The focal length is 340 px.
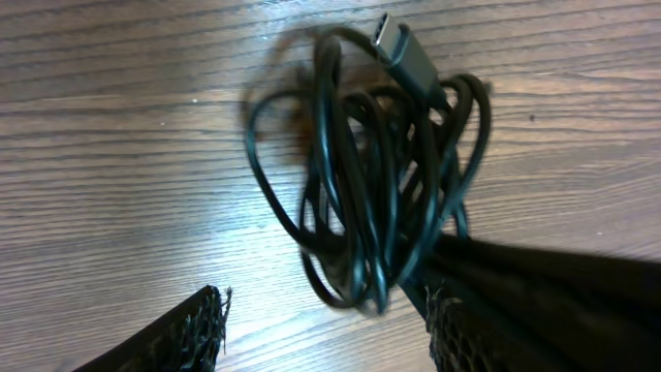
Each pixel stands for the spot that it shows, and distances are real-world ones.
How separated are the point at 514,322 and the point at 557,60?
18.2 cm

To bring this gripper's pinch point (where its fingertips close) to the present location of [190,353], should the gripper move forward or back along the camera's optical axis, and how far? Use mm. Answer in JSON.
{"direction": "back", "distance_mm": 18}

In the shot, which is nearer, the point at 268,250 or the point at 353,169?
the point at 353,169

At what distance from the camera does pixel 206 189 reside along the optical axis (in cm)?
18.3

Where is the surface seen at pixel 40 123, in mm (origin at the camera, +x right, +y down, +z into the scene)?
(-129, -28, 147)

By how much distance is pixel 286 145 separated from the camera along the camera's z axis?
182mm

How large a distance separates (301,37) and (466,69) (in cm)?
9.5

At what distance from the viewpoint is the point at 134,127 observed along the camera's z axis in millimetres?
158

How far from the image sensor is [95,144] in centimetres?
15.7

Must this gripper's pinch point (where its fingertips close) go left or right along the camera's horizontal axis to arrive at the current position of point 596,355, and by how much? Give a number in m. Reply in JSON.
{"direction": "right", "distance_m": 0.059}

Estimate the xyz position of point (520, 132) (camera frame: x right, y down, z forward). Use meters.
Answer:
(0.124, -0.035, 0.219)

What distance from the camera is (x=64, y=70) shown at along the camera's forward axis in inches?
5.54

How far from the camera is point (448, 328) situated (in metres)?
0.09

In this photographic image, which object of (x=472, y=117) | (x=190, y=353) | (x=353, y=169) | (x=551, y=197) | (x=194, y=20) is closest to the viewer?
(x=190, y=353)

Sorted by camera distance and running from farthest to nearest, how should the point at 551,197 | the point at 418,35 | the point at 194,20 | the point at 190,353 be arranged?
the point at 551,197, the point at 418,35, the point at 194,20, the point at 190,353

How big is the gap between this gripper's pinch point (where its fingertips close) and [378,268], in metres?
0.02

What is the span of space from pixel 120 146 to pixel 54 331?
0.430 ft

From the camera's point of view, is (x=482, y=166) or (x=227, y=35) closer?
(x=227, y=35)

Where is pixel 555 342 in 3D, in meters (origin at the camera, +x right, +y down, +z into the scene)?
(0.053, 0.037, 0.078)

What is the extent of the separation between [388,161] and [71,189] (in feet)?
0.52

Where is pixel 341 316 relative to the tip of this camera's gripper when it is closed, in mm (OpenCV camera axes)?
(9, 68, 166)

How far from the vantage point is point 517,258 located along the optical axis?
0.337 ft

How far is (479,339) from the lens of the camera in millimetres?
69

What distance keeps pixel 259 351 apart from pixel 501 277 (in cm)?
21.4

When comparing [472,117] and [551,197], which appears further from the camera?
[551,197]

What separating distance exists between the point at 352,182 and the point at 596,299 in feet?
0.24

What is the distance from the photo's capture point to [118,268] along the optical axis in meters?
0.19
